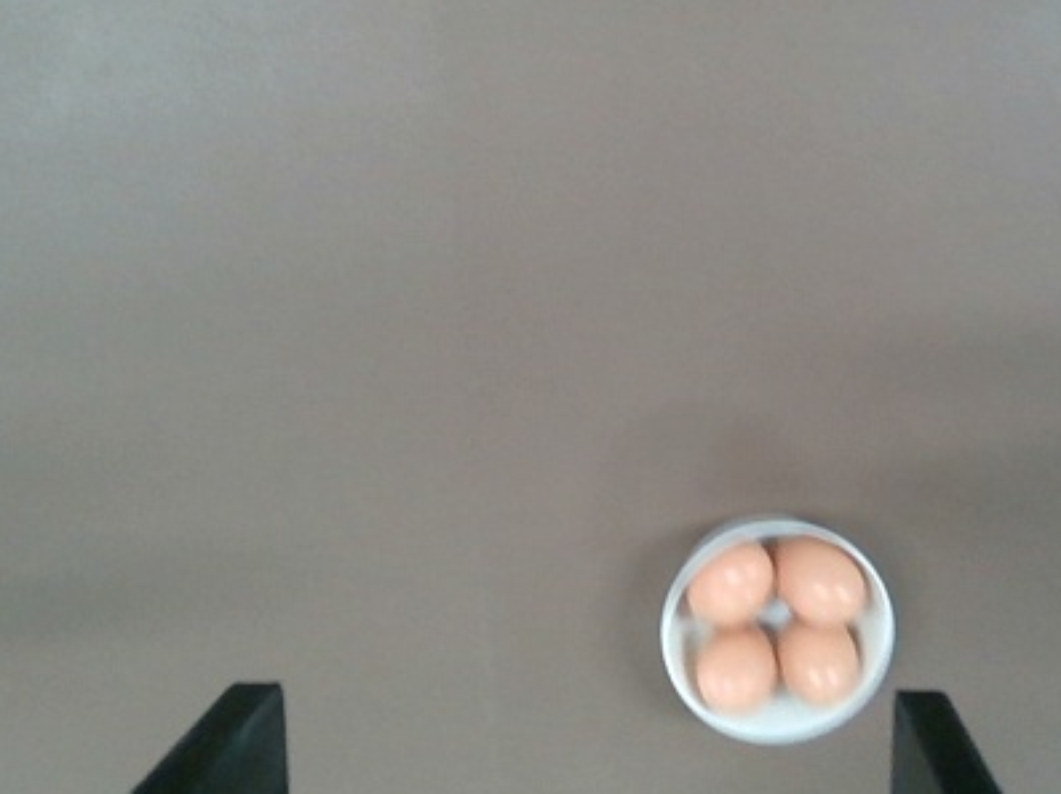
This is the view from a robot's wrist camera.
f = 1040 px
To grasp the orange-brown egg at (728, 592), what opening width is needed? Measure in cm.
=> The physical width of the orange-brown egg at (728, 592) comes out to 4.8 centimeters.
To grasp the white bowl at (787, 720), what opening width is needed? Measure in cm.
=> The physical width of the white bowl at (787, 720) comes out to 11.9 centimeters.
